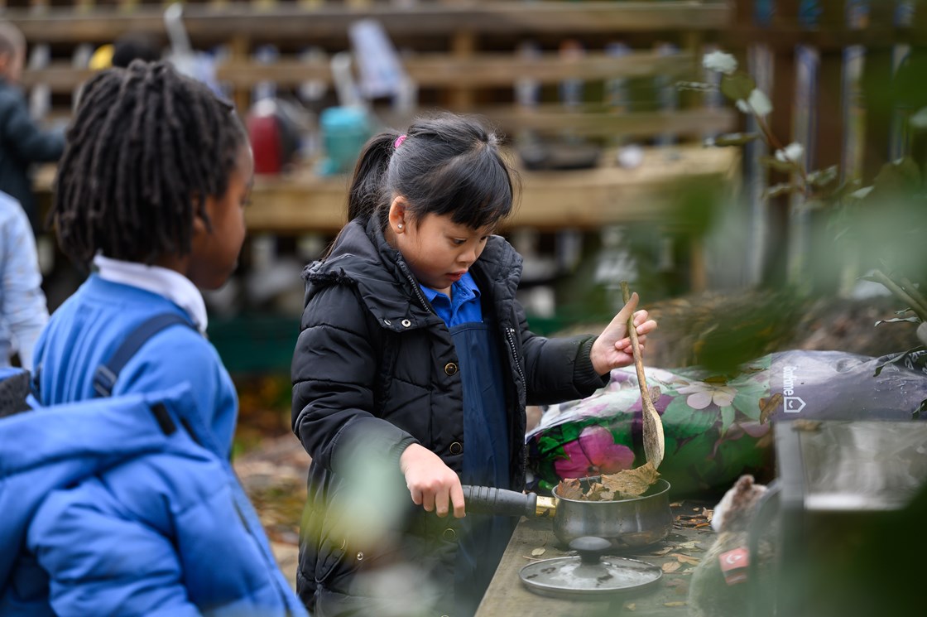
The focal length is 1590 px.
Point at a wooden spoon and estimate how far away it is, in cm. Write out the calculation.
Position in the image: (646, 402)
Endpoints: (623, 281), (658, 465)
Apparent size = √((658 − 623)² + (465 − 281)²) = 187 px
Physical size ≈ 26.2 cm
Distance = focal length × physical size / apparent size = 1590 × 26.2 / 187 = 222.8 cm
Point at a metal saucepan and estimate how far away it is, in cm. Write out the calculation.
Position in the image: (584, 513)
Endpoints: (465, 502), (671, 523)
Apparent size = √((671 − 465)² + (523 − 502)²) = 207 px
Physical size ≈ 27.5 cm
Distance = focal length × physical size / apparent size = 1590 × 27.5 / 207 = 211.2 cm
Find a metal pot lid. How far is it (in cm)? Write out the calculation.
Position in the image: (588, 573)
Endpoints: (519, 576), (662, 570)
Apparent size = √((662 − 519)² + (576 − 570)²) = 143 px
Physical size ≈ 18.1 cm
Distance = focal length × physical size / apparent size = 1590 × 18.1 / 143 = 201.3 cm
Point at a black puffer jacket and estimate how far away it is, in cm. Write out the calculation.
Position in the image: (392, 408)
Endpoints: (345, 614), (489, 238)
Apparent size = √((489 − 345)² + (614 − 238)²) = 403 px
Physical size ≈ 57.4 cm
Distance = focal length × physical size / apparent size = 1590 × 57.4 / 403 = 226.5 cm
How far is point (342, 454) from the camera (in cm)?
216.2
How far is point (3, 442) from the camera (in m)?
1.648
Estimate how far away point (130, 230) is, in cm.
176.9
